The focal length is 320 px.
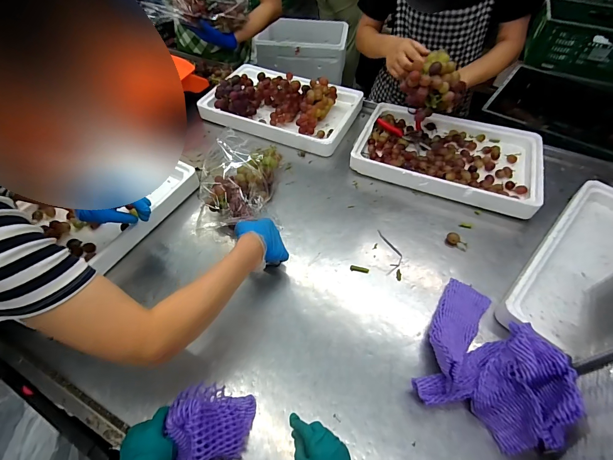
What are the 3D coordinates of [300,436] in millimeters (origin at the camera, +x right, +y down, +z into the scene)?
(-9, 316, 483)

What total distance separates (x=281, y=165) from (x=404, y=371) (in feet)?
2.04

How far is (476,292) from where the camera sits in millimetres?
651

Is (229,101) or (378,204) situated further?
(229,101)

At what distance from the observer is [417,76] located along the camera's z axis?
735 mm

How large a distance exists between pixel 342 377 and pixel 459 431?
205 millimetres

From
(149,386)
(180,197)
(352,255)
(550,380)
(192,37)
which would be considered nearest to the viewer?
(550,380)

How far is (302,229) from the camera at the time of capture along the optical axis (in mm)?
777

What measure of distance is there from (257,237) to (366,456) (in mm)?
393

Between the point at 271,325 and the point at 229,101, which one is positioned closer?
the point at 271,325

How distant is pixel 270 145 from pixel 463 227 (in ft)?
1.95

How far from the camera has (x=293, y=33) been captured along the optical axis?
228.1cm

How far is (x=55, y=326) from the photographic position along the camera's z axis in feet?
1.28

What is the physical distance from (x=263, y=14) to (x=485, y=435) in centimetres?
148.2

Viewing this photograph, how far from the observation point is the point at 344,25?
2.22 m

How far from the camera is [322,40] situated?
228.6 centimetres

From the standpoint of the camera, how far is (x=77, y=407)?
51.8 centimetres

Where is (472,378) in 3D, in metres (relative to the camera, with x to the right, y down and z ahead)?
(0.285, 0.254, 0.540)

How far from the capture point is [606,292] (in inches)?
20.12

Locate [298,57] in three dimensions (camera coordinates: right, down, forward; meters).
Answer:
(-0.050, -1.123, 2.047)

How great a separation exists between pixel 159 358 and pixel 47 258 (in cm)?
19.7

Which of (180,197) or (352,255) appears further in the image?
(180,197)

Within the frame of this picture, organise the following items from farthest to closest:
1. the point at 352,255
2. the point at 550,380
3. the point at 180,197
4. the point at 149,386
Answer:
the point at 180,197 > the point at 352,255 > the point at 149,386 > the point at 550,380
